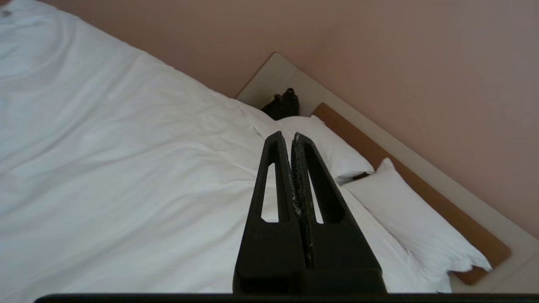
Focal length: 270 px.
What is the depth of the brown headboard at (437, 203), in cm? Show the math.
True size ≈ 167.9 cm
Opposite edges: (320, 104), (504, 260)
Size in the image = √((504 − 320)² + (260 − 104)²) = 241 px
Distance = focal length × true size / size in the image = 270 × 167.9 / 241 = 188.1 cm
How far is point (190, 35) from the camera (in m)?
2.175
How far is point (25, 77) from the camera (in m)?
0.625
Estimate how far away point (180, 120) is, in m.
1.041
